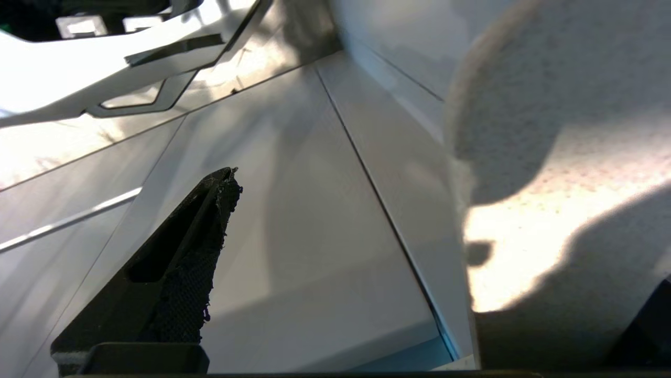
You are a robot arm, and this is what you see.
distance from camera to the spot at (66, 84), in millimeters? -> 507 mm.
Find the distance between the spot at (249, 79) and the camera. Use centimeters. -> 80.8 cm.
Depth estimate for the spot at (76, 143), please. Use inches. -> 31.0 in.
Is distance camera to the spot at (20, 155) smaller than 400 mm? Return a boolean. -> False
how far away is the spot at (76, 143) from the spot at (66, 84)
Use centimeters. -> 35.1 cm.
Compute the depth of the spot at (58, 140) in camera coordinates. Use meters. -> 0.779 m.
